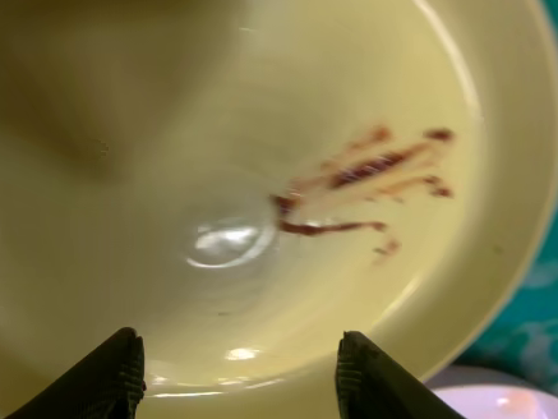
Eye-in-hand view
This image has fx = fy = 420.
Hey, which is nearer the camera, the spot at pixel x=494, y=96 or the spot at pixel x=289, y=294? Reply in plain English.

Weighing the spot at pixel x=494, y=96 against the spot at pixel x=289, y=294 for camera distance, the nearer is the spot at pixel x=494, y=96.

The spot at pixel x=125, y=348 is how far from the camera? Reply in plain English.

In camera coordinates, the spot at pixel x=125, y=348 has a depth of 8.1 cm.

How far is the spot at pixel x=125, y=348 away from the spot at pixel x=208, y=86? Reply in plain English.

The spot at pixel x=125, y=348 and the spot at pixel x=208, y=86 sit about 6.7 cm from each other.

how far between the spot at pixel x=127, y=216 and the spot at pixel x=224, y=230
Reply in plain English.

The estimated distance from the spot at pixel x=224, y=230 to the spot at pixel x=127, y=216 is 3.0 cm.

